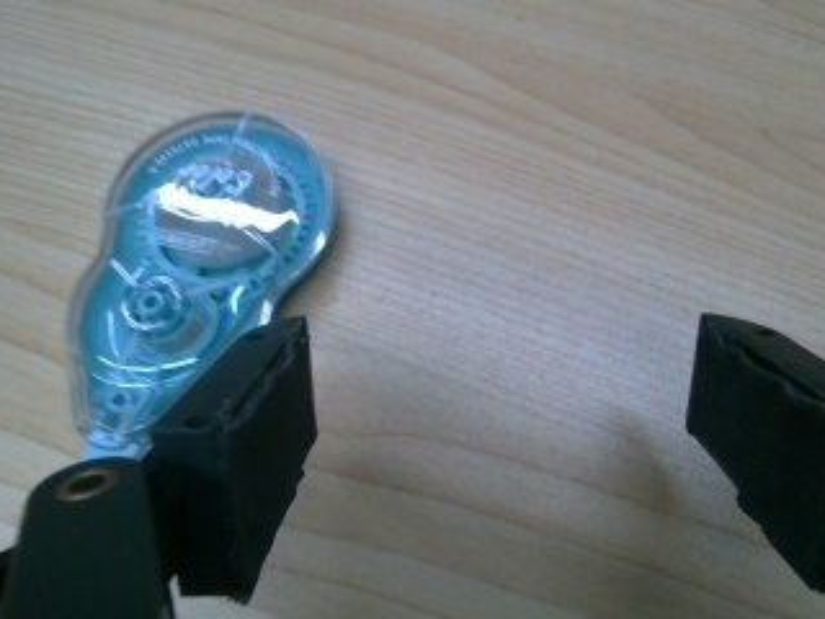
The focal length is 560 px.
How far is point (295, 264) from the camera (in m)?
0.127
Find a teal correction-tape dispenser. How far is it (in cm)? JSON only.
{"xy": [220, 212], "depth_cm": 12.6}
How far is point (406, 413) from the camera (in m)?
0.121
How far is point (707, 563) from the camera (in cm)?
10.9
